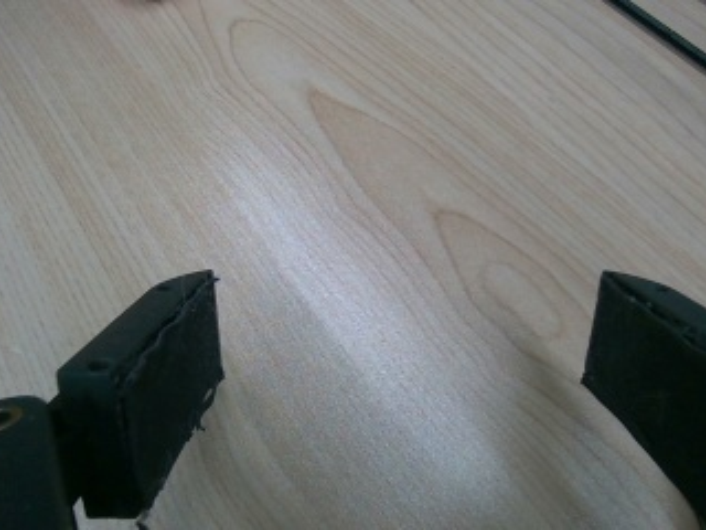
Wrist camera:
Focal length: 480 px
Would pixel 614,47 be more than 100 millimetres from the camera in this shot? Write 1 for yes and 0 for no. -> 1
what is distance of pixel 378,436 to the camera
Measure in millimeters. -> 107 millimetres or so.
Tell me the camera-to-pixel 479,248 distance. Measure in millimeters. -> The depth is 128 millimetres.
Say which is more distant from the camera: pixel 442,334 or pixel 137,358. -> pixel 442,334
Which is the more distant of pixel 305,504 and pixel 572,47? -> That would be pixel 572,47.
